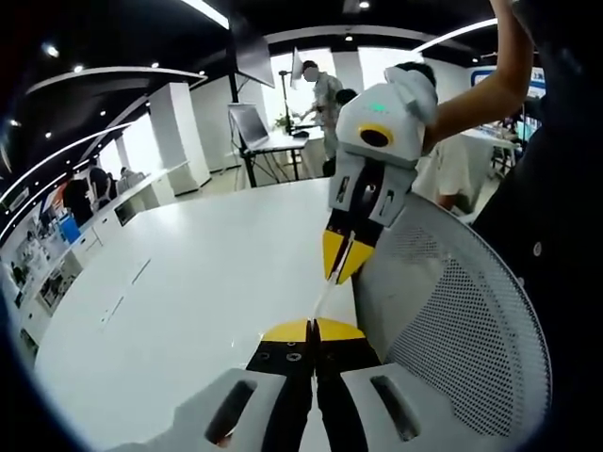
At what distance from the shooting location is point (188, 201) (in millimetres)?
868

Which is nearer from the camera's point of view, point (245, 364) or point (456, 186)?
point (245, 364)

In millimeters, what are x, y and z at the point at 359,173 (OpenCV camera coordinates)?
(50, -50, 180)

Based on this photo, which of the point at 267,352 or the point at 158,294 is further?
the point at 158,294

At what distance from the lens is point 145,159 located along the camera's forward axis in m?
3.660

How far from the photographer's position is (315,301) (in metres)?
0.306

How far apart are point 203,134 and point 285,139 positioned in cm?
450.5

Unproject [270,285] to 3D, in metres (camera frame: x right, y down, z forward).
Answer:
(-0.065, 0.109, 0.350)

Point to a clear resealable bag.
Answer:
(325,299)

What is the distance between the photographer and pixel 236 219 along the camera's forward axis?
59.7 centimetres

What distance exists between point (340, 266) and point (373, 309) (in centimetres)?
12.4

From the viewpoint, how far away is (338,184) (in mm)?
191

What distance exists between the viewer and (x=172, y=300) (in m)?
0.335

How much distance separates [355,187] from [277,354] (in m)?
0.159

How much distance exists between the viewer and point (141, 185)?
95.89 inches

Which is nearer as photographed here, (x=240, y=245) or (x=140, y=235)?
(x=240, y=245)

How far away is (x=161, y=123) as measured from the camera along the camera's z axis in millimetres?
3162

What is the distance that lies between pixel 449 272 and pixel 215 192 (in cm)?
390.3
